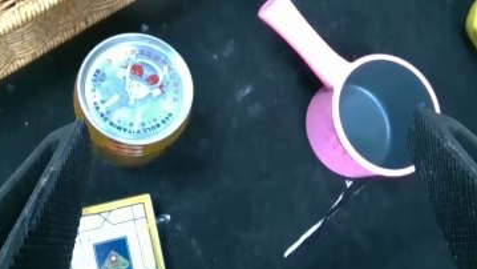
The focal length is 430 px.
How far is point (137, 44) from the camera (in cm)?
22.6
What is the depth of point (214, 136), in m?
0.318
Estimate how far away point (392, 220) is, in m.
0.346
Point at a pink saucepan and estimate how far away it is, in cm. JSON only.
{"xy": [360, 111], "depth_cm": 35.0}
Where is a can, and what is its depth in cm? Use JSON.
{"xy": [133, 96], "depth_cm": 22.4}
